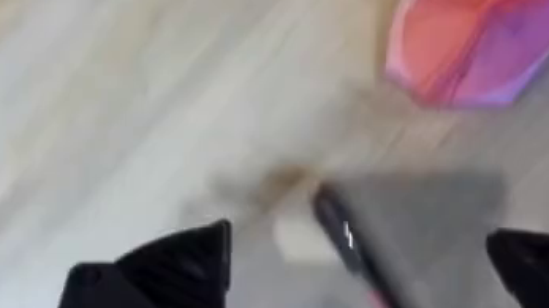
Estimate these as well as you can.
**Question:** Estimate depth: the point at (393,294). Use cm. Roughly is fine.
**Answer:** 34

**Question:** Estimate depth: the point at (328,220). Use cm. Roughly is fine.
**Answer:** 35

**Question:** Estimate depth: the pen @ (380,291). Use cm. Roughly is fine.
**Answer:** 34

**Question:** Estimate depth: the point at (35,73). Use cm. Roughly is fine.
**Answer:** 39

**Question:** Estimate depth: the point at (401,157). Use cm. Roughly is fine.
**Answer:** 36

